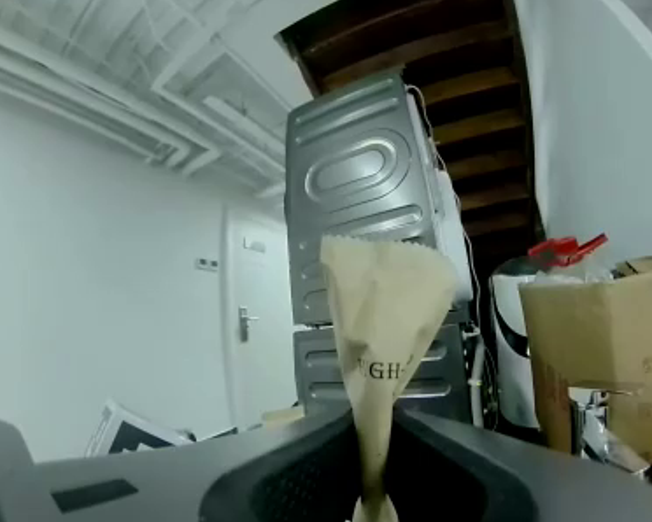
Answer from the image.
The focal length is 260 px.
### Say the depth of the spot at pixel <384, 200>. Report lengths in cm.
71.8 centimeters

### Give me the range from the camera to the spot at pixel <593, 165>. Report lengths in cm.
85.1 centimeters

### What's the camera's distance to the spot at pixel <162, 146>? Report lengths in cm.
185.5 centimeters

